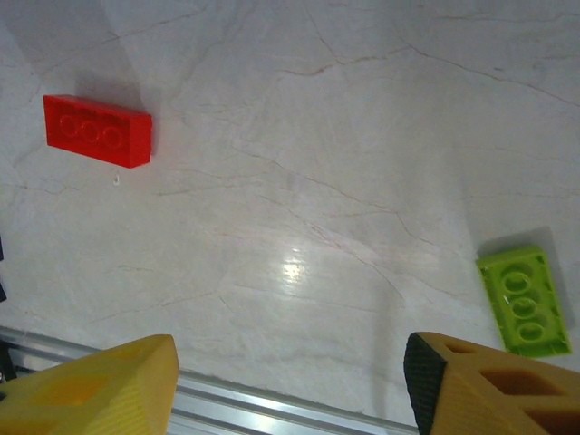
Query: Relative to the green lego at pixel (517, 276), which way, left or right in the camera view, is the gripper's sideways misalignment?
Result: left
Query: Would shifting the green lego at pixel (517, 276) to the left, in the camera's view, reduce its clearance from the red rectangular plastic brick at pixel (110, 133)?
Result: yes
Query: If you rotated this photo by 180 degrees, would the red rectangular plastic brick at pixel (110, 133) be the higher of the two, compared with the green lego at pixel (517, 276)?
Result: no
